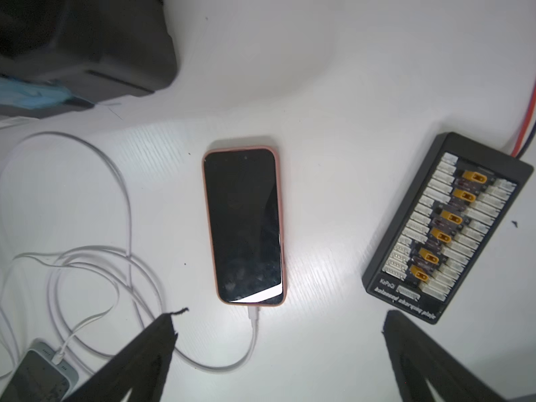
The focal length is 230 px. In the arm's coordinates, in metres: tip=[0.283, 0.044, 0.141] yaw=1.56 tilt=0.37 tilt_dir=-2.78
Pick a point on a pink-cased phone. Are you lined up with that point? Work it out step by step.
Pink-cased phone: at (244, 226)
Going straight down, the gripper lands at: (297, 237)
Offset right in the image ≈ -0.051 m
Offset up in the image ≈ 0.010 m
Image right, in the arm's axes = (cos(yaw), sin(yaw)) = (cos(1.56), sin(1.56)) = (0.011, 1.000)
Image up, in the arm's axes = (-sin(yaw), cos(yaw)) = (-1.000, 0.011)
Move = offset right × image right + offset up × image up = -0.051 × (0.011, 1.000) + 0.010 × (-1.000, 0.011) = (-0.011, -0.051) m
Goal = tip + move = (0.283, 0.044) + (-0.011, -0.051) = (0.272, -0.007) m
Distance to move = √((-0.011)² + (-0.051)²) = 0.052 m
Lined up (within 0.02 m)? 0.052 ≥ 0.02, so no
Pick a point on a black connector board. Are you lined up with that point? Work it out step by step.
Black connector board: at (447, 229)
Going straight down, the gripper lands at: (297, 237)
Offset right in the image ≈ 0.123 m
Offset up in the image ≈ 0.016 m
Image right, in the arm's axes = (cos(yaw), sin(yaw)) = (cos(1.56), sin(1.56)) = (0.011, 1.000)
Image up, in the arm's axes = (-sin(yaw), cos(yaw)) = (-1.000, 0.011)
Move = offset right × image right + offset up × image up = 0.123 × (0.011, 1.000) + 0.016 × (-1.000, 0.011) = (-0.015, 0.123) m
Goal = tip + move = (0.283, 0.044) + (-0.015, 0.123) = (0.268, 0.167) m
Distance to move = √((-0.015)² + 0.123²) = 0.124 m
Lined up (within 0.02 m)? 0.124 ≥ 0.02, so no
